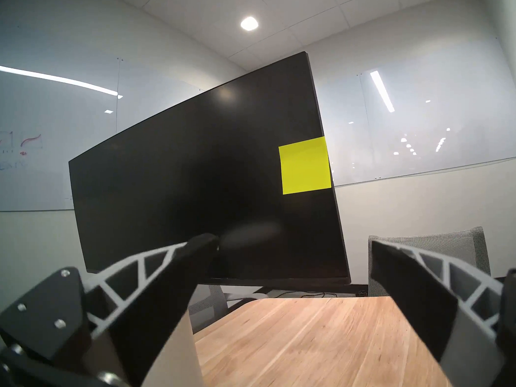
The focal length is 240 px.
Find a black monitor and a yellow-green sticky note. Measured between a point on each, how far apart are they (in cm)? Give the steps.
Black monitor: at (195, 169), depth ≈ 44.3 cm
Yellow-green sticky note: at (305, 171), depth ≈ 35.7 cm
Gap in the image plane ≈ 20.1 cm
Depth gap = 44.3 - 35.7 = 8.6 cm
Distance = sqrt(gap in the image plane^2 + depth gap^2) = sqrt(20.1^2 + 8.6^2) = 21.9 cm
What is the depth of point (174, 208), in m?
0.470
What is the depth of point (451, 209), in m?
2.192
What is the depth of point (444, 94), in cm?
225.1
